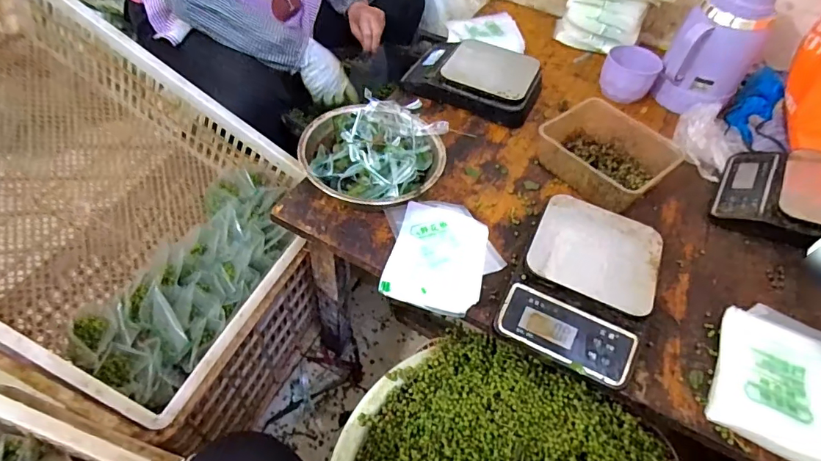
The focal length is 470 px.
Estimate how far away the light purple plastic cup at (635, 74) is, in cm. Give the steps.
Edge pixels: (600, 69), (662, 69)
Actual size ≈ 11.1 cm
Size in pixels = 662 - 600 = 62 px
Distance = focal length × actual size / size in pixels = 470 × 11.1 / 62 = 84.1 cm
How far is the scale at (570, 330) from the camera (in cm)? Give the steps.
Edge pixels: (621, 215), (555, 362)
Actual size ≈ 19.1 cm
Size in pixels = √((621 - 555)² + (362 - 215)²) = 161 px
Distance = focal length × actual size / size in pixels = 470 × 19.1 / 161 = 55.8 cm
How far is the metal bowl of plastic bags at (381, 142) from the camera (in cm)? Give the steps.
Edge pixels: (297, 148), (445, 149)
Actual size ≈ 20.6 cm
Size in pixels = √((445 - 297)² + (149 - 148)²) = 148 px
Distance = focal length × actual size / size in pixels = 470 × 20.6 / 148 = 65.4 cm
